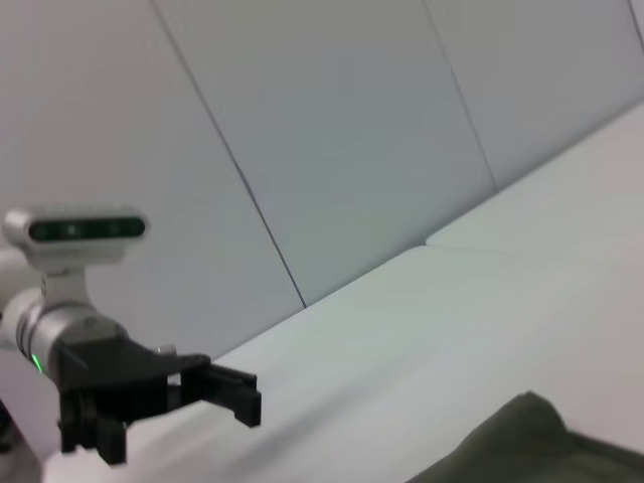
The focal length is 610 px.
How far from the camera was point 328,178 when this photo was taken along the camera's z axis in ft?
3.02

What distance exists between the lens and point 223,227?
34.28 inches

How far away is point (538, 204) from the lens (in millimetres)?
886

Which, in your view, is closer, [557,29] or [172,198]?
[172,198]

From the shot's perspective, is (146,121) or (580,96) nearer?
(146,121)

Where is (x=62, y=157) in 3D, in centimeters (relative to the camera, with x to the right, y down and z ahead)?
(-33.9, -11.0, 78.5)

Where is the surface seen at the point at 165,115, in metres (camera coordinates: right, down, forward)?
(-0.219, -0.173, 0.825)

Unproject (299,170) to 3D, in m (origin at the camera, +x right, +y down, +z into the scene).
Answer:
(-0.042, -0.108, 0.902)

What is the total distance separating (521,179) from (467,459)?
2.296 ft

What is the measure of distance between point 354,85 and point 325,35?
8.2cm

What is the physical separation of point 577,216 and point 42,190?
67.6 cm

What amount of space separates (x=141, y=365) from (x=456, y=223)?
25.22 inches

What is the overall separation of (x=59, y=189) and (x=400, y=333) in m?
0.47

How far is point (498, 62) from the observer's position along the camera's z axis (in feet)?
3.30

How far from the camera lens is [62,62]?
0.77 m

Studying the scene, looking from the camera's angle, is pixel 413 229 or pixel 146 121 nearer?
pixel 146 121

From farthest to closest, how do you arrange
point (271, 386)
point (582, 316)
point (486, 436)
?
point (271, 386) → point (582, 316) → point (486, 436)

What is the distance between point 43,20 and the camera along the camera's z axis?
2.496 feet

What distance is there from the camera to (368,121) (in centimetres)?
93.3

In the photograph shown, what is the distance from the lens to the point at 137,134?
81.5 cm

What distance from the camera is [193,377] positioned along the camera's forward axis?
472mm

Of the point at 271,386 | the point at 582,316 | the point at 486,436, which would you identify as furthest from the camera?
the point at 271,386

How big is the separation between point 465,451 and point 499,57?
0.75 meters
